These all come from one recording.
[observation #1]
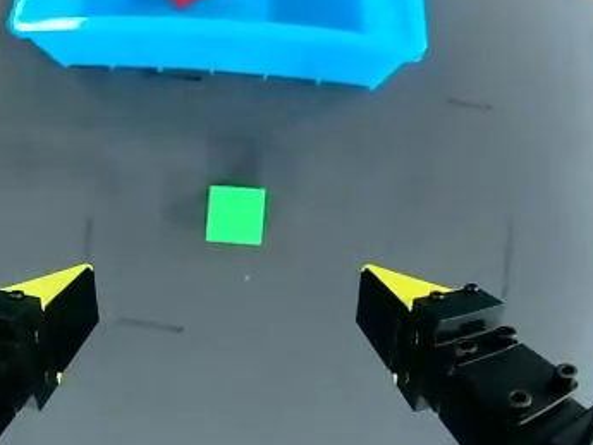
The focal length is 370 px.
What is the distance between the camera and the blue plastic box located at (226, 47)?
Approx. 16.8 cm
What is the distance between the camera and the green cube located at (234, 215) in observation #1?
Approx. 19.0 cm
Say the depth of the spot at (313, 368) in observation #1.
Approx. 22.9 cm
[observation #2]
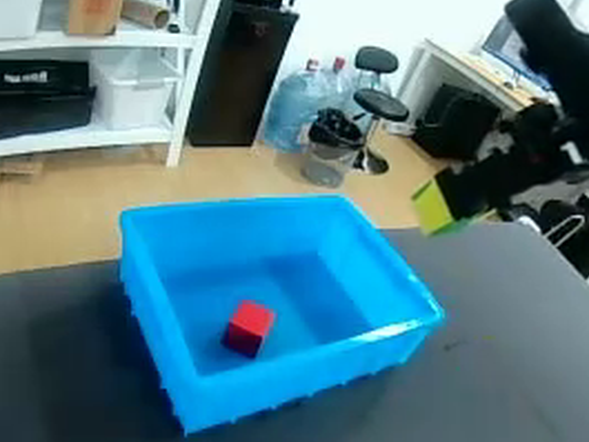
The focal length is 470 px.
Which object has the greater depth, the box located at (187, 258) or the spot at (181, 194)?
The spot at (181, 194)
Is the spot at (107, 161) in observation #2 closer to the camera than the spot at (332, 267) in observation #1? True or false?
False
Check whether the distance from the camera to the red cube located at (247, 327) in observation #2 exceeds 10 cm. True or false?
True
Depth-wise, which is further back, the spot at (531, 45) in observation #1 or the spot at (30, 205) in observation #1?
The spot at (531, 45) in observation #1
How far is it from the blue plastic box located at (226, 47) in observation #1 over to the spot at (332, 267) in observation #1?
Approx. 14.4 cm
